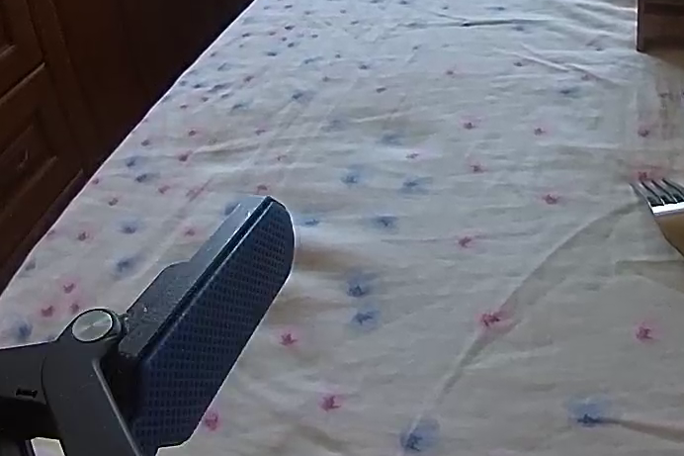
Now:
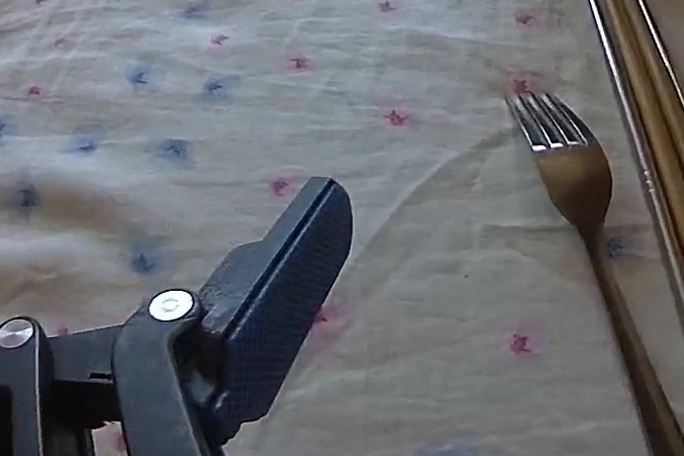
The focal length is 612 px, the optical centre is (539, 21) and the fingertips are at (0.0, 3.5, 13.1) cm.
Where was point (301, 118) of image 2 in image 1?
[480, 201]
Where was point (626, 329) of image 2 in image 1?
out of view
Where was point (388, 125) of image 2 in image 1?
[545, 203]
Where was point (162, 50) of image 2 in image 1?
[368, 162]
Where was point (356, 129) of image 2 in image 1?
[521, 206]
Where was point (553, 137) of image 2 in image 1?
[666, 201]
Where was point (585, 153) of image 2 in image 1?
out of view
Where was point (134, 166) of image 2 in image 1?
[351, 232]
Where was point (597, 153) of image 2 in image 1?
out of view
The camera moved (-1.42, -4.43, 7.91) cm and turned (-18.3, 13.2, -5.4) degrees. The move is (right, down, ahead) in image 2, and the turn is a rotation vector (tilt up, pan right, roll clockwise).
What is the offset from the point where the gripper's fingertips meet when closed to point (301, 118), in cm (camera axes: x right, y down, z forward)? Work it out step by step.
Match in image 1: (480, 201)
Lens distortion: significant, but it mostly cancels in the depth
With the camera's turn undone = (480, 201) rotated by (18.3, -13.2, 5.4) degrees = (328, -9)
Disparity in y = -9 - 118 = -127 px
Pixels from centre = -9 - 21 = -30 px
Depth = (focal length * move down - pixels from centre * move ahead) / disparity = (612 * (-4.43) - (-30) * 7.91) / (-127) = (-2711.16 - (-237.3)) / (-127) = -2473.86 / (-127) = 19.5 cm
Right of the camera ≈ -8.0 cm
Down from the camera ≈ 3.3 cm
Offset = (right, down, depth) - fingertips = (-8.0, 3.3, 19.5) - (0.0, 3.5, 13.1) = (-8.0, -0.2, 6.4) cm
Would closing now pinch that exact spot? no
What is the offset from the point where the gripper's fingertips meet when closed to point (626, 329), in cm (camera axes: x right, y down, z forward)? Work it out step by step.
Match in image 1: out of view, so can't triangulate
Depth ≈ 16.2 cm
Right of the camera ≈ 2.5 cm
Down from the camera ≈ 9.0 cm
Offset = (right, down, depth) - fingertips = (2.5, 9.0, 16.2) - (0.0, 3.5, 13.1) = (2.5, 5.5, 3.1) cm
Would closing now pinch that exact spot? no
